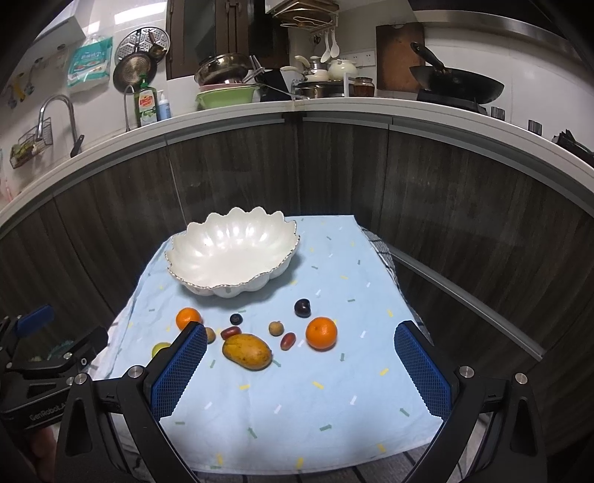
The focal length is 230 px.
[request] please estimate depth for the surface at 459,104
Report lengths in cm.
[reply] Estimated at 40.4 centimetres.
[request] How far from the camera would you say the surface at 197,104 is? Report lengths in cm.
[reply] It's 87.7 centimetres away.
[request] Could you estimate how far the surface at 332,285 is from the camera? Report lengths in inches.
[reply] Close to 16.7 inches.
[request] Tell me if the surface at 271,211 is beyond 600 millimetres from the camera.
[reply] Yes
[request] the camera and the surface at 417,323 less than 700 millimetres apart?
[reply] Yes
